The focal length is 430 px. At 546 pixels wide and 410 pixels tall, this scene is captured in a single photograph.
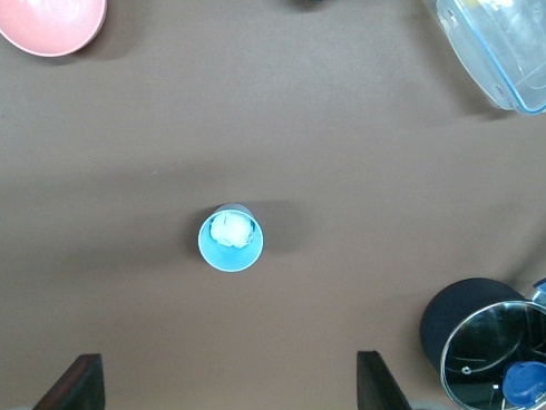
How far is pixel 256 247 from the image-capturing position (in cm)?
53.9

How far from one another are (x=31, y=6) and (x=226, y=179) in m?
0.31

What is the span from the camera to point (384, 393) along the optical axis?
0.12 meters

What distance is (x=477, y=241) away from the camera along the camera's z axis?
0.61 m

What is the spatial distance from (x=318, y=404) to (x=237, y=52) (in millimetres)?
520

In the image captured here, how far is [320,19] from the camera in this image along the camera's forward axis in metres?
0.53

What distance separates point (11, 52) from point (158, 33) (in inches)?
7.30

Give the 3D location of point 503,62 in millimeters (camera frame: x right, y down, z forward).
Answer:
(260, -161, 489)

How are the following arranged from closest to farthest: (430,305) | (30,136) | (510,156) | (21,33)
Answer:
(21,33)
(30,136)
(510,156)
(430,305)

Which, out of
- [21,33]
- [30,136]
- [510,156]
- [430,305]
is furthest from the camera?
[430,305]

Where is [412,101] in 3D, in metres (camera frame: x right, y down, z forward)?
(0.180, -0.133, 0.558)

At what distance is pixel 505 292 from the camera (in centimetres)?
57.5

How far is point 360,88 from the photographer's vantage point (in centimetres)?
55.1

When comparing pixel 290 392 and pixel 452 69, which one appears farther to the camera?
pixel 290 392

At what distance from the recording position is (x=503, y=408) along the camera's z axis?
57.5 centimetres

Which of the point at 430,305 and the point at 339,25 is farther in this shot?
the point at 430,305

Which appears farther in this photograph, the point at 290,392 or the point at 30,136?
the point at 290,392

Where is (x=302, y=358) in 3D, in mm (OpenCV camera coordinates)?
(43, 225, 636)

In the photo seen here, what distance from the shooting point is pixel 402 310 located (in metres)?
0.62

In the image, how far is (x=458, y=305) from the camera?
0.57m

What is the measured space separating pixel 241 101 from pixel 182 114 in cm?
7.7

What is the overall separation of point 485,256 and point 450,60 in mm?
273

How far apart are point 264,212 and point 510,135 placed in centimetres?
34.1
